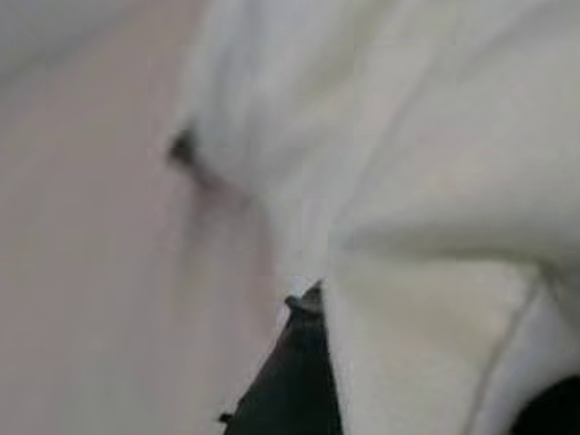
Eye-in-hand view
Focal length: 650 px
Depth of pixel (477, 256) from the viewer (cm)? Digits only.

6.3

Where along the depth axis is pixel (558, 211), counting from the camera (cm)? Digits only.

6.0

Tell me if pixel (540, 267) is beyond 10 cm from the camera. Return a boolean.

false

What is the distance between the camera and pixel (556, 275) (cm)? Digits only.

6.1

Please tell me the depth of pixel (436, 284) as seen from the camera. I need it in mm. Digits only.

63

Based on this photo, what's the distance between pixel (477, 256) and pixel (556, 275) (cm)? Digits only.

0.8

